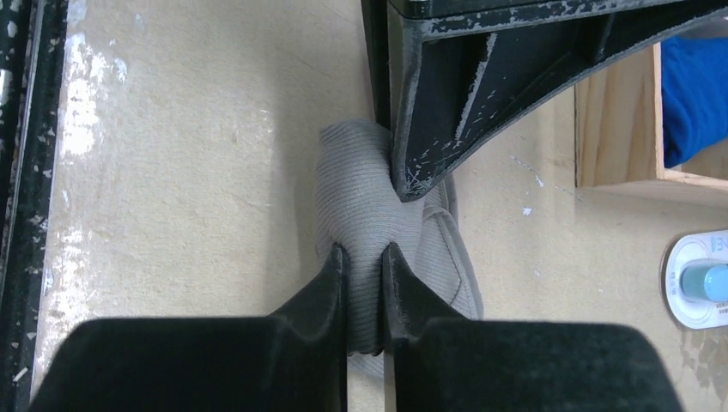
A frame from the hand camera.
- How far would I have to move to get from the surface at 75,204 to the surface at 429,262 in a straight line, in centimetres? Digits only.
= 14.0
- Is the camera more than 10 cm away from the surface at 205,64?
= yes
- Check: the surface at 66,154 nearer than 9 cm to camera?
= no
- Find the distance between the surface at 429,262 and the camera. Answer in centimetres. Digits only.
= 15.9
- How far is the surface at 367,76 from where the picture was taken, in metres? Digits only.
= 0.189
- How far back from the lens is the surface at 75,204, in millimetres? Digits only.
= 139
